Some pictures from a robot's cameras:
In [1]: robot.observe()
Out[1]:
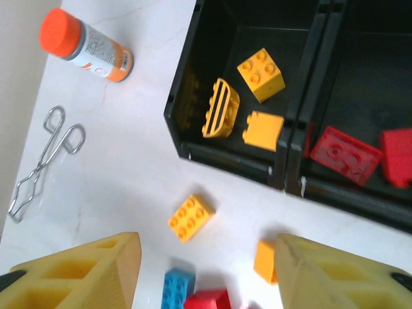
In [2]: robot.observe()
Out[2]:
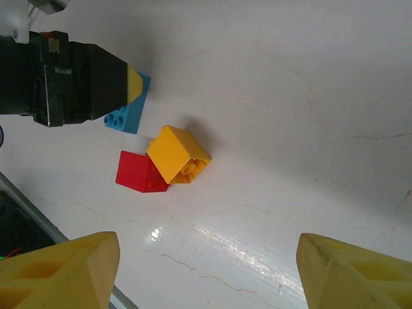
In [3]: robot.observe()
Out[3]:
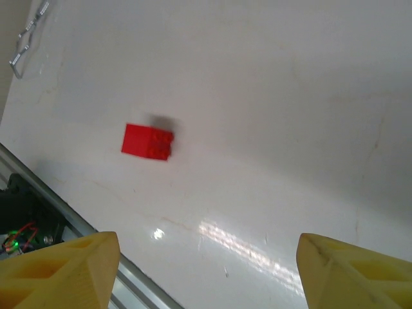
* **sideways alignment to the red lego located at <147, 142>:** 6 centimeters to the left
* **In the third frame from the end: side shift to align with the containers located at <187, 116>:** 2 centimeters to the left
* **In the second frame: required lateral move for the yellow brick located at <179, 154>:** Left
